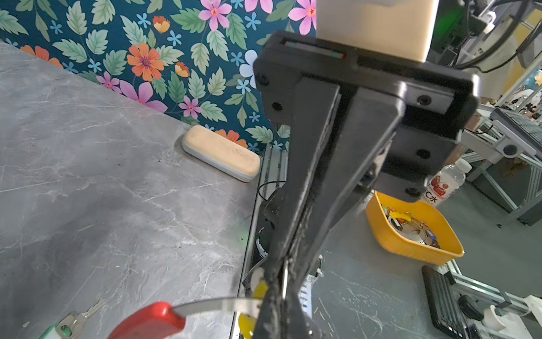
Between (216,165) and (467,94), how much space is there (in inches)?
20.47

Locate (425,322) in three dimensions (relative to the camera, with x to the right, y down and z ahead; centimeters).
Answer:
(31.4, 28.9, 54.7)

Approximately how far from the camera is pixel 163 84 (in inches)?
27.18

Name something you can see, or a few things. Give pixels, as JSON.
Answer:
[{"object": "keyring", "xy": [214, 308]}, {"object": "yellow key", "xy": [247, 324]}]

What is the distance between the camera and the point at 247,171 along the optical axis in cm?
59.6

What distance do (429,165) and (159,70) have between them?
0.684 metres

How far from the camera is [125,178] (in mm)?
493

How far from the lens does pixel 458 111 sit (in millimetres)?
118

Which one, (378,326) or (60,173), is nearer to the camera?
(60,173)

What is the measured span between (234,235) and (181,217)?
0.320 ft

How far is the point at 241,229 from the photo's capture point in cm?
52.1

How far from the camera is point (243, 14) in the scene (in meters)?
0.578

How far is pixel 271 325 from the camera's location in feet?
0.249

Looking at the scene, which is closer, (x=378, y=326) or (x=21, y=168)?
(x=21, y=168)

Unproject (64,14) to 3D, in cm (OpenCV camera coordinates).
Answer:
(-47.2, -33.5, 61.3)

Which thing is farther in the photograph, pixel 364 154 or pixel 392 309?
pixel 392 309

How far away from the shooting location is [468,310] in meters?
0.615

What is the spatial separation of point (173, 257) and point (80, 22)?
0.564 metres
